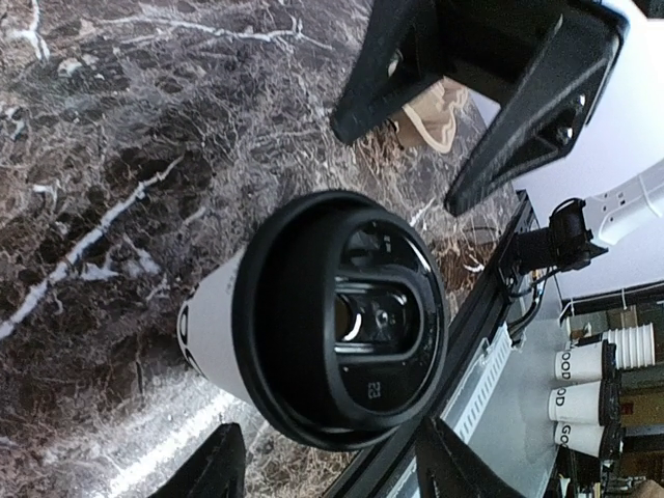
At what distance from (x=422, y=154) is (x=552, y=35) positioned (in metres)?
0.306

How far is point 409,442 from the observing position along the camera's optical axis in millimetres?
279

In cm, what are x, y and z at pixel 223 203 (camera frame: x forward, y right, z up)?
(21.6, -6.3, 2.9)

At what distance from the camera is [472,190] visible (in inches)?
4.28

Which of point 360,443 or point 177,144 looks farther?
point 177,144

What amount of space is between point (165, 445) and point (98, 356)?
6.0cm

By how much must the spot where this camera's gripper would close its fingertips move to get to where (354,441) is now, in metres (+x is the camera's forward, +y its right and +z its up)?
(0.007, 0.007, -0.005)

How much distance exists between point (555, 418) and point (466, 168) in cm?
66.6

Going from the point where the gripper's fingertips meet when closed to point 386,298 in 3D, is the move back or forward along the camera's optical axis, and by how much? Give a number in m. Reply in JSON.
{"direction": "forward", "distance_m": 0.019}

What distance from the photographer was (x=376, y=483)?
24.4cm

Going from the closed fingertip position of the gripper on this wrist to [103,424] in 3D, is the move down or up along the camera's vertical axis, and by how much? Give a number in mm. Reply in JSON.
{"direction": "down", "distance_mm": 34}

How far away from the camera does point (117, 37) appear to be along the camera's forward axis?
0.601ft

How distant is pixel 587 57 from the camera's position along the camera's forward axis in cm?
8.4

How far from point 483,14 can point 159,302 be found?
209 millimetres

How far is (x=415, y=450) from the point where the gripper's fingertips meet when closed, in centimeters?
2.5

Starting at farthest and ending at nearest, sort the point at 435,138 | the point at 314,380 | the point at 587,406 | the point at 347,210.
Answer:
the point at 587,406
the point at 435,138
the point at 347,210
the point at 314,380

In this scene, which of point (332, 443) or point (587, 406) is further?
point (587, 406)

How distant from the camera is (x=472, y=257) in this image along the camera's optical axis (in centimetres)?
41.5

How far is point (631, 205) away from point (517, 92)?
0.392 meters

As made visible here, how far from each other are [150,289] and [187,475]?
5.30 inches

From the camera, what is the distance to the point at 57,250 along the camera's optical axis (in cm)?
14.6

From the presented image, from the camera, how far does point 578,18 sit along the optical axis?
3.43 inches

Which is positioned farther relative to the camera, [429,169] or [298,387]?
[429,169]

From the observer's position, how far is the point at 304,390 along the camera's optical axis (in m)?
0.088

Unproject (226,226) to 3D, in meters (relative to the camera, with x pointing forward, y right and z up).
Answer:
(0.215, -0.060, 0.015)

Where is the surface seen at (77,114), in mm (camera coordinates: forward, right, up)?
(162, -143, 79)

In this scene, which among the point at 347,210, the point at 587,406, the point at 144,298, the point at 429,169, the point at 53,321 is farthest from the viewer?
the point at 587,406
